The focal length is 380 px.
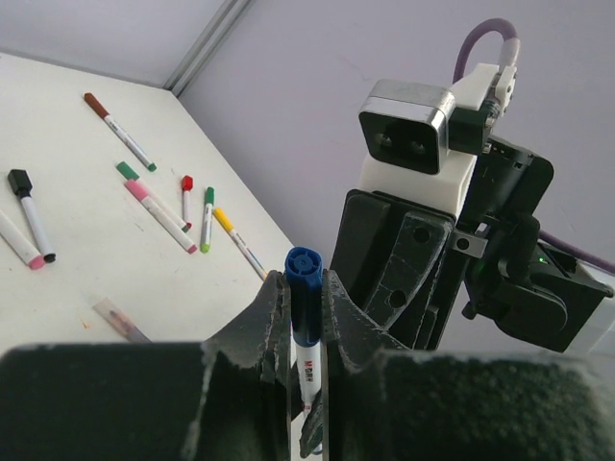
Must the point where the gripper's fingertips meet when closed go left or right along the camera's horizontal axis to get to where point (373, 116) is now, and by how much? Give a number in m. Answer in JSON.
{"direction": "right", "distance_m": 0.031}

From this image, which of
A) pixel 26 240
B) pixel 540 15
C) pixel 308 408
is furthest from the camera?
pixel 540 15

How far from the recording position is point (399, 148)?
187 mm

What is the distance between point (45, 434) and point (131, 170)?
51.0 cm

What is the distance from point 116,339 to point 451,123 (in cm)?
32.9

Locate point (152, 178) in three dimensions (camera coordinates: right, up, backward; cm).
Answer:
(-21.8, 7.9, -52.7)

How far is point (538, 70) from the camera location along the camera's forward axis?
545 millimetres

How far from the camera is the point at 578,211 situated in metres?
0.56

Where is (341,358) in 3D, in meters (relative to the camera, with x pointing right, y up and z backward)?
(0.006, -0.021, -0.065)

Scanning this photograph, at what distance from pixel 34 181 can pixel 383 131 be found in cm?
37.6

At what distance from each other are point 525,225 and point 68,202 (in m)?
0.43

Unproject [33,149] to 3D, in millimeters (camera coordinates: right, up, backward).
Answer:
(-301, 93, -408)

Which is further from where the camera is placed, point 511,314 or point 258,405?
point 511,314

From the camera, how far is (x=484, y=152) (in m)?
0.23

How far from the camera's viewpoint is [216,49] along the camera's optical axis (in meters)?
0.74

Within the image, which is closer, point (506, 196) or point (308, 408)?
point (308, 408)

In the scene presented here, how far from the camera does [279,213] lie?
750mm

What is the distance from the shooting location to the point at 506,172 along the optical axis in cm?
23.4

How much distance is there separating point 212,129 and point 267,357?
768mm

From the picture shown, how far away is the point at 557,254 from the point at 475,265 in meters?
0.07

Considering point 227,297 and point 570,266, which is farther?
point 227,297

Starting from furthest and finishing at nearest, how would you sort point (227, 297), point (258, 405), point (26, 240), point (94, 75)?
point (94, 75), point (227, 297), point (26, 240), point (258, 405)

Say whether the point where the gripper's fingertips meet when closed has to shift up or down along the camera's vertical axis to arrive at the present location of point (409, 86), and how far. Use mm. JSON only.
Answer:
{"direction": "up", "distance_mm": 89}

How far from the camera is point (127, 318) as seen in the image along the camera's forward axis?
358mm

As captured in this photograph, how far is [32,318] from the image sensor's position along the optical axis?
301mm

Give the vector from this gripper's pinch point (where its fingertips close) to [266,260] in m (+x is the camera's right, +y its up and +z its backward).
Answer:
(-0.066, -0.024, -0.455)

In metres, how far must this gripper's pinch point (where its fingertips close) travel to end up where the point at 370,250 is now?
0.05
